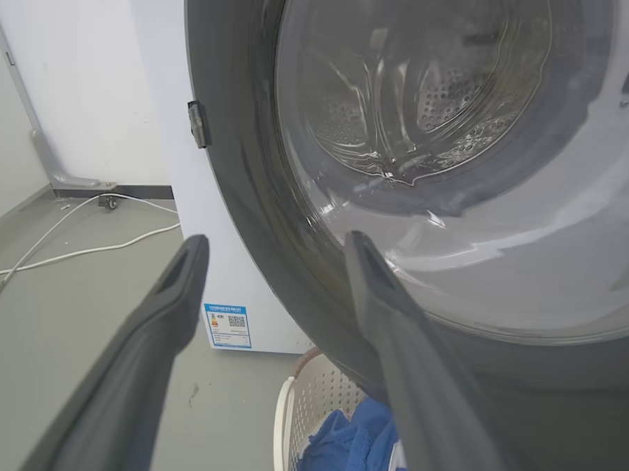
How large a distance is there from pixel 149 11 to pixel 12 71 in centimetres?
93.4

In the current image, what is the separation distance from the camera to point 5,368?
0.600m

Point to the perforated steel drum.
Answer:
[442,96]

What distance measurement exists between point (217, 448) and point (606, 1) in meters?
0.703

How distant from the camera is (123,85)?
893mm

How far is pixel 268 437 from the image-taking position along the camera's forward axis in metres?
0.523

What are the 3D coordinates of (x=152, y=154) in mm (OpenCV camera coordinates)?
(-498, -250, 1012)

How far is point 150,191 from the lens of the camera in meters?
1.096

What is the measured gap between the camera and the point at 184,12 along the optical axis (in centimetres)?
28.8

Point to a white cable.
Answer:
(15,269)

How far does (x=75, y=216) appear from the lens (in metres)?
1.020

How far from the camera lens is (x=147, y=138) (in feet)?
3.229

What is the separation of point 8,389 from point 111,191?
663mm

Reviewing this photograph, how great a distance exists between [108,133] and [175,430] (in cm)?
86.2

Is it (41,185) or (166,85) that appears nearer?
(166,85)

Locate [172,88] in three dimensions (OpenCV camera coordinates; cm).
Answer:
(-14.7, -15.2, 33.7)

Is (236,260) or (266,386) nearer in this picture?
(236,260)

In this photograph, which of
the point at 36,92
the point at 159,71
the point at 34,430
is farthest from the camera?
the point at 36,92

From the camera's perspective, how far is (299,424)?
444 mm
